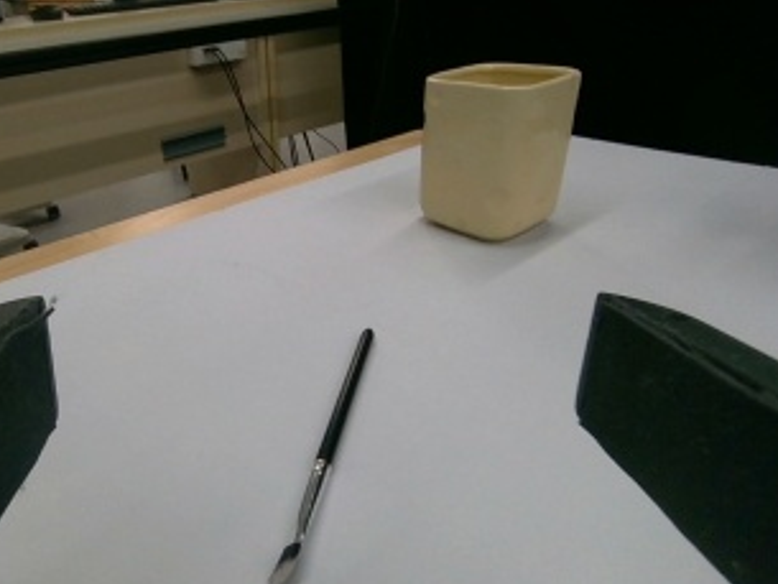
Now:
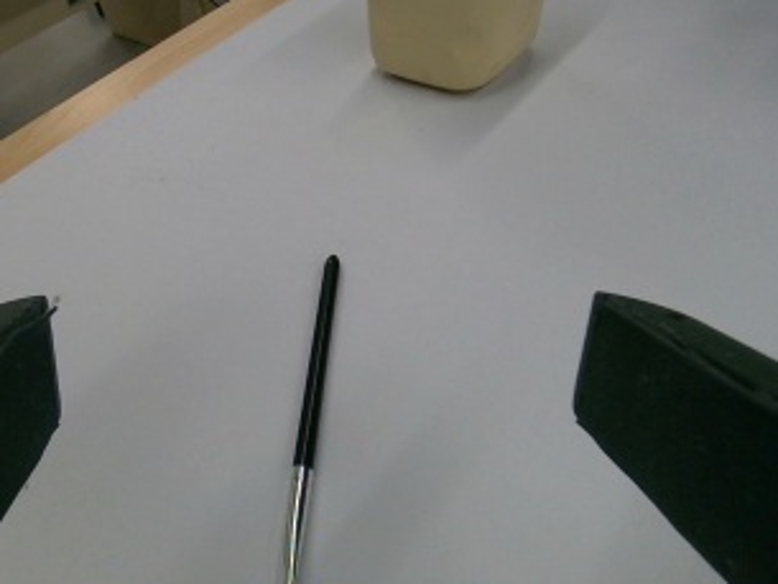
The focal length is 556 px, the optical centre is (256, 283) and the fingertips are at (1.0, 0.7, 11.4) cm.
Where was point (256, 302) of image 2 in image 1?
[298, 353]
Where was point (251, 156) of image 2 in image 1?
[308, 260]
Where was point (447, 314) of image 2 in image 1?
[461, 382]
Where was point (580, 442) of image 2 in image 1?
[584, 465]
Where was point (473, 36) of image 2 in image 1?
[502, 196]
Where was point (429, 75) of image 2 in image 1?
[465, 223]
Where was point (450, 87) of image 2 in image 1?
[480, 235]
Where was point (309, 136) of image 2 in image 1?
[360, 253]
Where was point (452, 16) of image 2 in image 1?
[486, 178]
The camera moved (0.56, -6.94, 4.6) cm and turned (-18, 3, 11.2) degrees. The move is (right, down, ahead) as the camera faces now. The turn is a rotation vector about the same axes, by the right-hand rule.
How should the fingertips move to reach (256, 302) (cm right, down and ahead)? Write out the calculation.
Same point in image 1: (298, 353)
Lens distortion: small
Corrected for the turn = (298, 353) rotated by (18, -3, -11.2) degrees = (265, 171)
Disparity in y = 171 − 302 = -131 px
Pixels from centre = 171 − 283 = -112 px
Depth = (focal length × move down − pixels from centre × move ahead) ÷ disparity = (556 × (-6.94) − (-112) × 4.6) ÷ (-131) = (-3858.64 − (-515.2)) ÷ (-131) = -3343.44 ÷ (-131) = 25.5 cm
Right of the camera = (x − centre x) × depth ÷ focal length = (256 − 256) × 25.5 ÷ 556 = 0.0 cm
Down from the camera = (y − centre y) × depth ÷ focal length = (302 − 283) × 25.5 ÷ 556 = 0.9 cm
From the fingertips = (right, down, depth) − fingertips = (0.0, 0.9, 25.5) − (1.0, 0.7, 11.4) = (-1.0, 0.2, 14.1) cm
Is that point where the fingertips would close? no
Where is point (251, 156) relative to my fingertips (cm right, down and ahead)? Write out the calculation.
Same point in image 1: (308, 260)
Lens distortion: small
Corrected for the turn = (308, 260) rotated by (18, -3, -11.2) degrees = (258, 70)
Disparity in y = 70 − 156 = -86 px
Pixels from centre = 70 − 283 = -213 px
Depth = (focal length × move down − pixels from centre × move ahead) ÷ disparity = (556 × (-6.94) − (-213) × 4.6) ÷ (-86) = (-3858.64 − (-979.8)) ÷ (-86) = -2878.84 ÷ (-86) = 33.5 cm
Right of the camera = (x − centre x) × depth ÷ focal length = (251 − 256) × 33.5 ÷ 556 = -0.3 cm
Down from the camera = (y − centre y) × depth ÷ focal length = (156 − 283) × 33.5 ÷ 556 = -7.7 cm
From the fingertips = (right, down, depth) − fingertips = (-0.3, -7.7, 33.5) − (1.0, 0.7, 11.4) = (-1.3, -8.4, 22.1) cm
Is that point where the fingertips would close? no
